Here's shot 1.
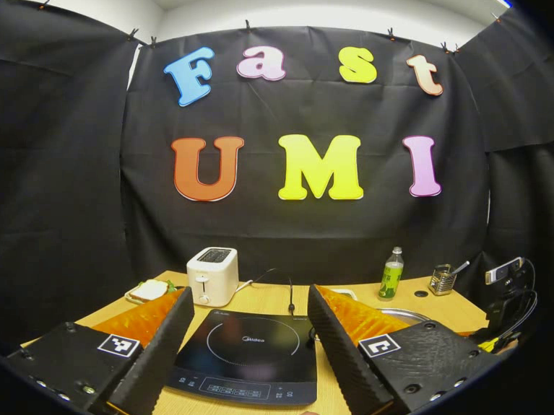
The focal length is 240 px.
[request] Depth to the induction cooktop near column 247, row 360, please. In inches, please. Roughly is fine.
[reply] 13
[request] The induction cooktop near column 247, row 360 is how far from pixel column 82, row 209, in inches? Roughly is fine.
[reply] 33
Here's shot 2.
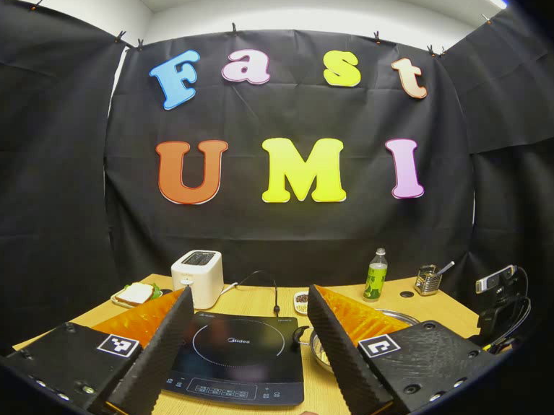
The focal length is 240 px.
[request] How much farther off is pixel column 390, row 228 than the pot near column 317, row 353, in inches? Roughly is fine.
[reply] 22
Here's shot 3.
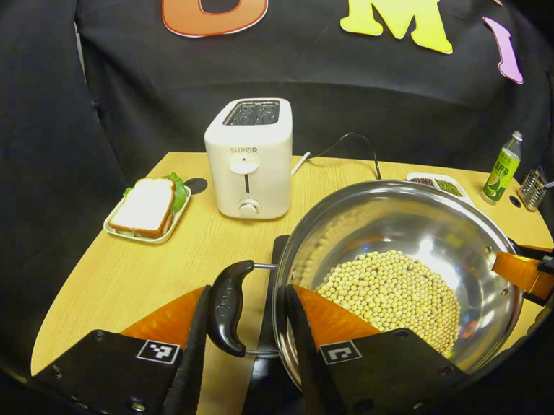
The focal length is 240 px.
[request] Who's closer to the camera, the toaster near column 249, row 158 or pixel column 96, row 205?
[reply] toaster near column 249, row 158
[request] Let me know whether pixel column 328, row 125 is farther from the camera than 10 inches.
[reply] yes
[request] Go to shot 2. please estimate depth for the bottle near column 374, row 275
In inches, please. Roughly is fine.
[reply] 25
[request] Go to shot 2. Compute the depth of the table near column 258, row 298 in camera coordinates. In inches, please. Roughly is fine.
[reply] 28
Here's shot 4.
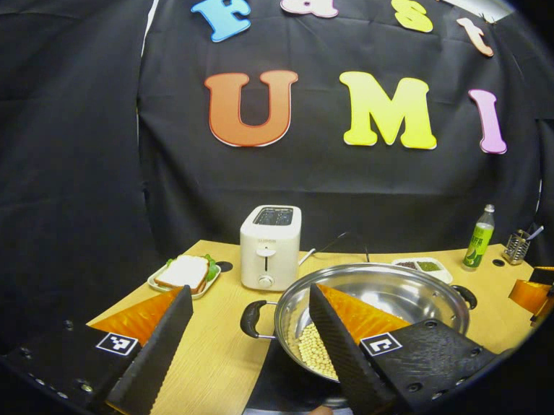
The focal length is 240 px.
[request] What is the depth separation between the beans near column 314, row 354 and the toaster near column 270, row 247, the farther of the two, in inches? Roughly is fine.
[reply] 7
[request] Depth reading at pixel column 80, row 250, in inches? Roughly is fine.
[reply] 20
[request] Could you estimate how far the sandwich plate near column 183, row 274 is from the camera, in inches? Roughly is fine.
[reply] 16
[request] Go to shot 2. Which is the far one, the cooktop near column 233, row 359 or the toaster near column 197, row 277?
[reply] toaster
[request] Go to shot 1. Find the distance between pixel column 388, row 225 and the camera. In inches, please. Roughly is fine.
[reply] 34
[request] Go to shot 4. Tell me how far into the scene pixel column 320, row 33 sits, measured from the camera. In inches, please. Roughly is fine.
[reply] 23
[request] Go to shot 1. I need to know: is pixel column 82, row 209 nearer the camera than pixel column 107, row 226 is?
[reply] yes
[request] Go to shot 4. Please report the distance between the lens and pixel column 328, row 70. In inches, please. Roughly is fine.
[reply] 25
